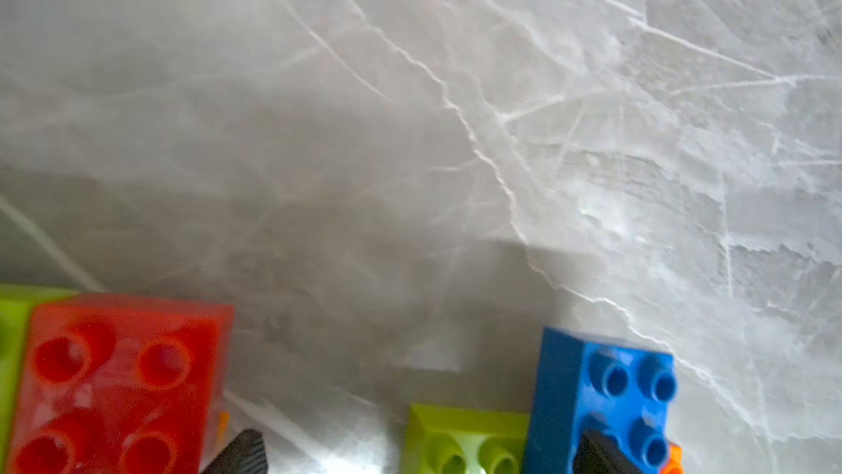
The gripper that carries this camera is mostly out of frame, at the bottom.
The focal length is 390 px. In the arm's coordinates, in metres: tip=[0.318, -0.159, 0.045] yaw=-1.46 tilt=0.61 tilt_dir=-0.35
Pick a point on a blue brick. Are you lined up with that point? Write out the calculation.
Blue brick: at (605, 386)
Spot straight below the gripper: (389, 405)
Gap right in the image ≈ 0.048 m
Gap up in the image ≈ 0.013 m
Image right, in the arm's axes = (cos(yaw), sin(yaw)) = (cos(-1.46), sin(-1.46)) = (0.111, -0.994)
Image up, in the arm's axes = (-sin(yaw), cos(yaw)) = (0.994, 0.111)
Move = gap right · image right + gap up · image up = 0.048 · (0.111, -0.994) + 0.013 · (0.994, 0.111) = (0.018, -0.046) m
New position = tip + move = (0.318, -0.159) + (0.018, -0.046) = (0.336, -0.205) m
Distance to move = √(0.018² + (-0.046)²) = 0.049 m
Lined up (within 0.02 m)? 0.049 ≥ 0.02, so no
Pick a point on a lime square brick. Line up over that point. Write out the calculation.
Lime square brick: at (462, 449)
Spot straight below the gripper: (389, 405)
Gap right in the image ≈ 0.018 m
Gap up in the image ≈ -0.008 m
Image right, in the arm's axes = (cos(yaw), sin(yaw)) = (cos(-1.46), sin(-1.46)) = (0.111, -0.994)
Image up, in the arm's axes = (-sin(yaw), cos(yaw)) = (0.994, 0.111)
Move = gap right · image right + gap up · image up = 0.018 · (0.111, -0.994) + (-0.008) · (0.994, 0.111) = (-0.006, -0.019) m
New position = tip + move = (0.318, -0.159) + (-0.006, -0.019) = (0.312, -0.178) m
Distance to move = √((-0.006)² + (-0.019)²) = 0.01992 m
Lined up already (within 0.02 m)? 0.01992 < 0.02, so yes
